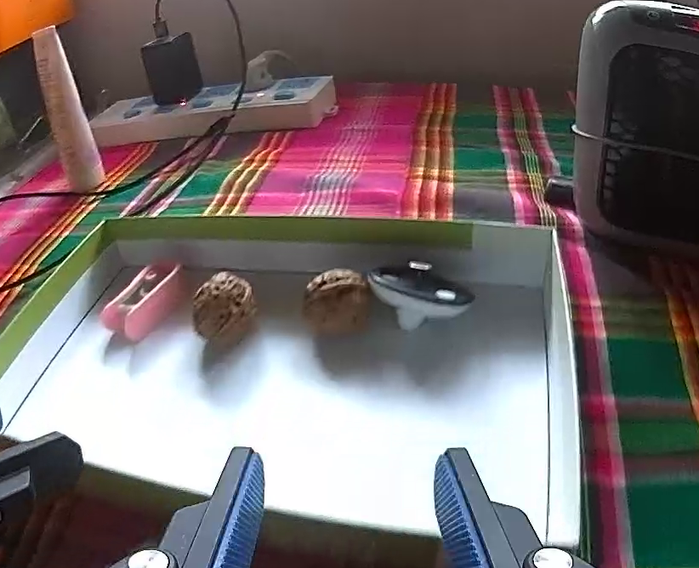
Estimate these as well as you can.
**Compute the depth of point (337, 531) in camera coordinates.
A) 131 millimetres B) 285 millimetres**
A

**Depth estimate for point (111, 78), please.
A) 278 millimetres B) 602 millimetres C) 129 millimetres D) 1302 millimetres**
B

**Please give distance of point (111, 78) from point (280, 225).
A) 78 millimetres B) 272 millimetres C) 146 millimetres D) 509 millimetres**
D

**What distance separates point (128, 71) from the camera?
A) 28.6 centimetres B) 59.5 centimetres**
B

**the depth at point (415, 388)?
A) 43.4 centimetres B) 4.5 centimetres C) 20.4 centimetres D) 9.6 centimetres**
C

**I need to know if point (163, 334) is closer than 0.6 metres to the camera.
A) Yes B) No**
A

